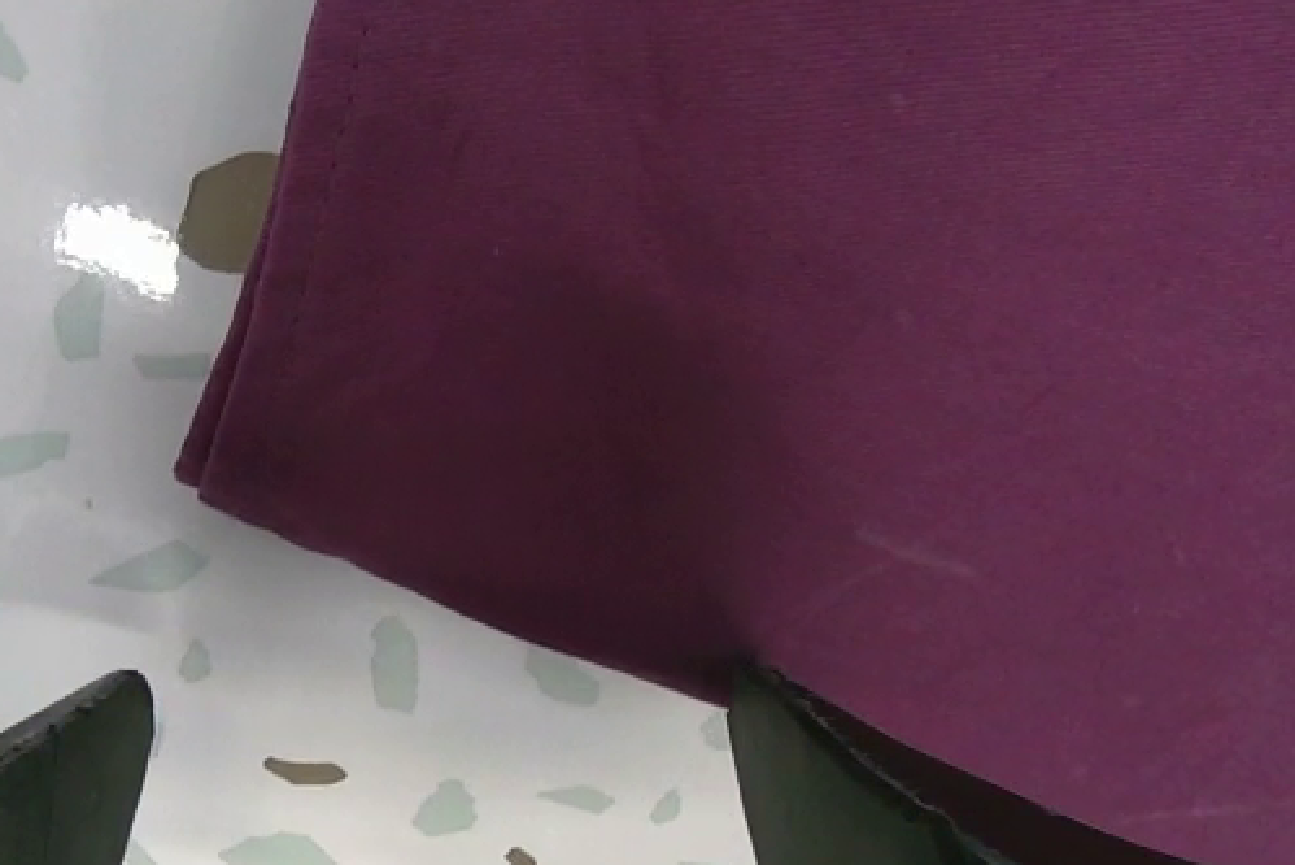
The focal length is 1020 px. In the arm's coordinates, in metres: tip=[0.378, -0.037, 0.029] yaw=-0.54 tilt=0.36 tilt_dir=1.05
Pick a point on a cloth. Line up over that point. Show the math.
Cloth: at (787, 276)
Where the gripper would land: (445, 620)
Offset right in the image ≈ 0.045 m
Offset up in the image ≈ 0.056 m
Image right, in the arm's axes = (cos(yaw), sin(yaw)) = (cos(-0.54), sin(-0.54)) = (0.858, -0.514)
Image up, in the arm's axes = (-sin(yaw), cos(yaw)) = (0.514, 0.858)
Move = offset right × image right + offset up × image up = 0.045 × (0.858, -0.514) + 0.056 × (0.514, 0.858) = (0.067, 0.025) m
New position = tip + move = (0.378, -0.037) + (0.067, 0.025) = (0.445, -0.012) m
Length of the move = √(0.067² + 0.025²) = 0.072 m
Lined up before the move (within 0.02 m)? 0.072 ≥ 0.02, so no
